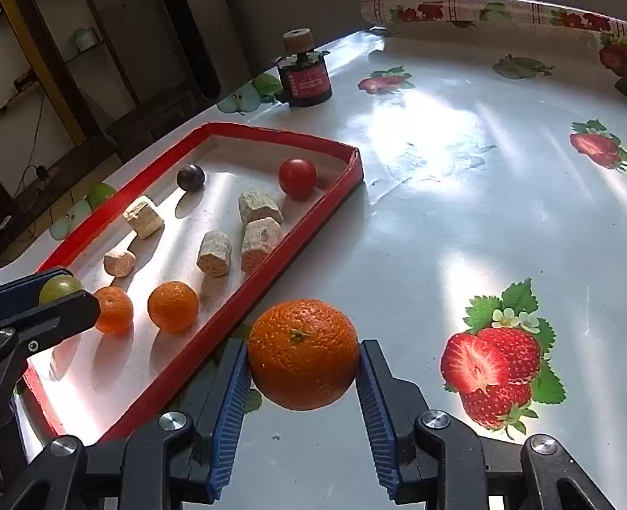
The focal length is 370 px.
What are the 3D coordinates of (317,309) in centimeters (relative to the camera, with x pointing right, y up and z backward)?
(0.1, -1.7, -11.5)

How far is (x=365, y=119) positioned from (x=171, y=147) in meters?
0.21

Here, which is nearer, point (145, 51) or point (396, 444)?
point (396, 444)

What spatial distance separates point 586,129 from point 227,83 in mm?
1948

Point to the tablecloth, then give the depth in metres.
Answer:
[472, 212], 0.257 metres

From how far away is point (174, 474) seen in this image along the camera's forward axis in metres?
0.06

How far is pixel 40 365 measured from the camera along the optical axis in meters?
0.24

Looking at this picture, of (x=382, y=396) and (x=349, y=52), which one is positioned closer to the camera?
(x=382, y=396)

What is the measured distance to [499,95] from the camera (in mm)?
363

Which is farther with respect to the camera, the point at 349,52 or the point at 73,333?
the point at 349,52

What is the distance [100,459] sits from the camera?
0.214 ft

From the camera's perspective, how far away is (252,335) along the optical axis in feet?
0.38

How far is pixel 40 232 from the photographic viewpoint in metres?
1.42

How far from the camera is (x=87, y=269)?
0.31 m

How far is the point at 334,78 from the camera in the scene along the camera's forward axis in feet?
1.55

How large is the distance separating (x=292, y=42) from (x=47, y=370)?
410mm

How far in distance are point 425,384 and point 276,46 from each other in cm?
207.7

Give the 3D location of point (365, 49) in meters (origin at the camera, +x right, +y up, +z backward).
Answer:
(0.085, 0.324, -0.524)
